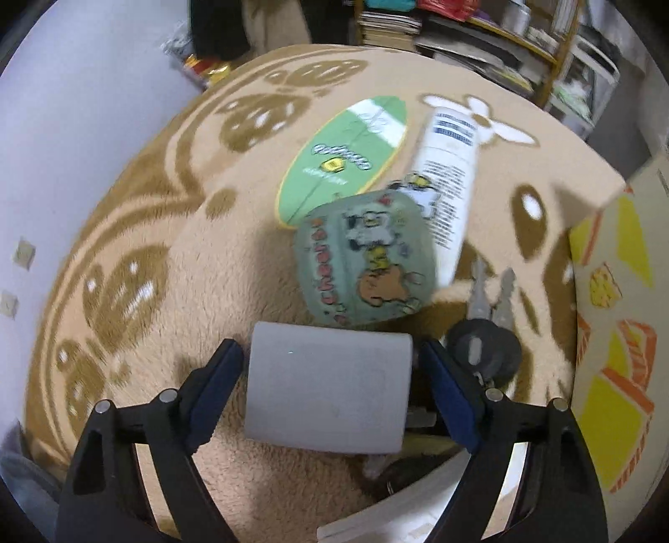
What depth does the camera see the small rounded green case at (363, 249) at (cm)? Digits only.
9.8
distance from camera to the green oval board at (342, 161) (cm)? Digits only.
14.4
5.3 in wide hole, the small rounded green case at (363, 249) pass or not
Yes
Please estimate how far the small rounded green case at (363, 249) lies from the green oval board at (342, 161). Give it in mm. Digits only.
74
